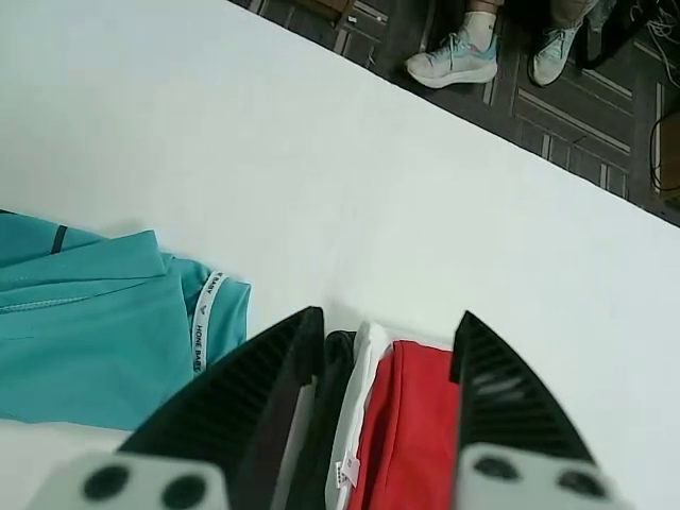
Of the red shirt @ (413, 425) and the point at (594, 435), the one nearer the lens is the red shirt @ (413, 425).
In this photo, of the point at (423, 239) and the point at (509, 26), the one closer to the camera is the point at (423, 239).
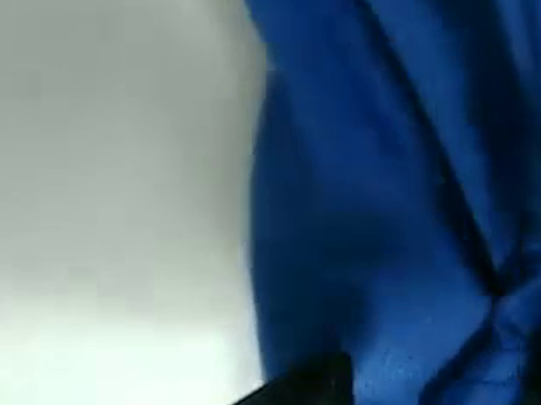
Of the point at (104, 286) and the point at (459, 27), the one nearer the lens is the point at (459, 27).
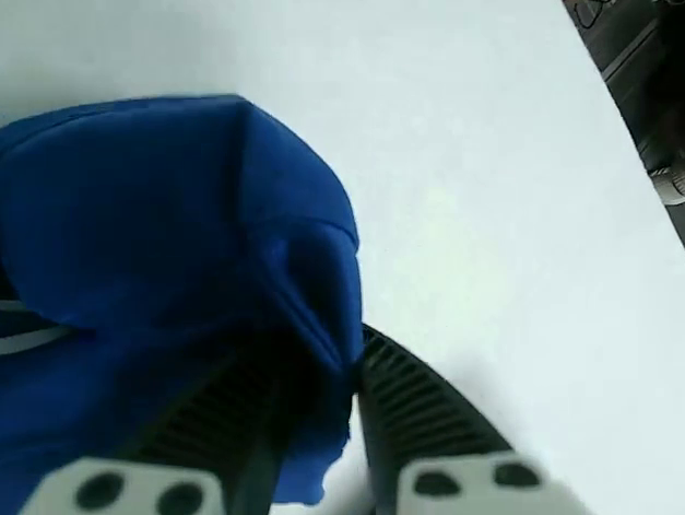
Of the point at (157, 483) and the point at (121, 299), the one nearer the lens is the point at (157, 483).
